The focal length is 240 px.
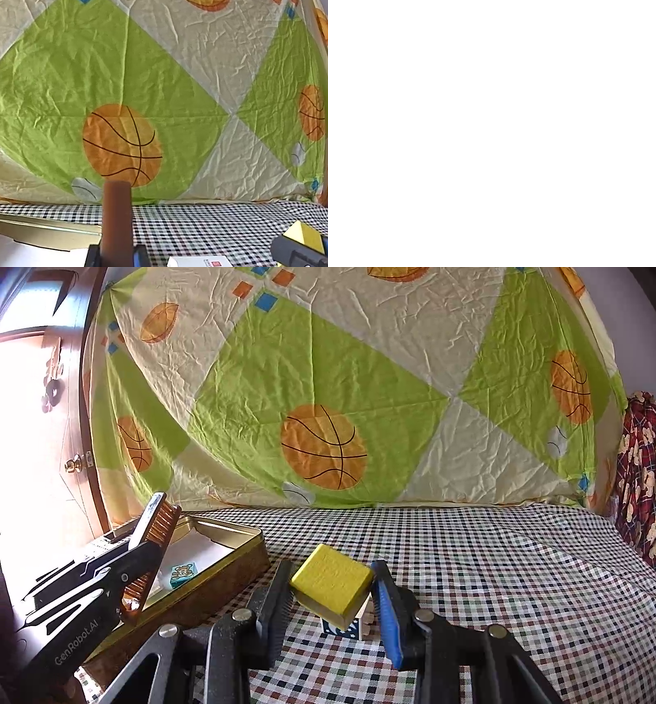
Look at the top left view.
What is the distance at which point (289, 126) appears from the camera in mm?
586

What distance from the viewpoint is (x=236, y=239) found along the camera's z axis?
376 millimetres

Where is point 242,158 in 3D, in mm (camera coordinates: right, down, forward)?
(181, 50, 538)

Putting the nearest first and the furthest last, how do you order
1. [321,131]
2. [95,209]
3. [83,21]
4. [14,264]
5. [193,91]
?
[14,264] < [83,21] < [95,209] < [193,91] < [321,131]

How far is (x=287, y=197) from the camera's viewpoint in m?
0.60

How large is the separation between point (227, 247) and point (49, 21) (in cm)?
49.9

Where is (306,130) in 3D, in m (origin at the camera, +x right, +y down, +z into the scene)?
(0.409, -0.033, 0.608)

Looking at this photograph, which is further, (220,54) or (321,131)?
(321,131)

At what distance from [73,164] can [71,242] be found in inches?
7.01

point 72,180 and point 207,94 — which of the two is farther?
point 207,94

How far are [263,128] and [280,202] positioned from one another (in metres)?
0.20

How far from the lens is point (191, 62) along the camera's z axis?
483mm

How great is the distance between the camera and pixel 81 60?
40.8 cm

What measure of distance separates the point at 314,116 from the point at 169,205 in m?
0.50

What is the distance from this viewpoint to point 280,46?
0.57 meters

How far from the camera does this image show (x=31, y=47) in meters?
0.37

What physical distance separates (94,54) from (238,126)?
33.4cm

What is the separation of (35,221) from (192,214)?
313 millimetres

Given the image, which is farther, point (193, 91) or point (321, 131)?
point (321, 131)

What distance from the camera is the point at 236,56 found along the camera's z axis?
1.709 ft

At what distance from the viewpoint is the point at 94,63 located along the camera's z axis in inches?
16.42

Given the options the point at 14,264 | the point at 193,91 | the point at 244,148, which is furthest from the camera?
the point at 244,148

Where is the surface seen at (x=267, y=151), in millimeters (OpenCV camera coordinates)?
(260, 32, 564)
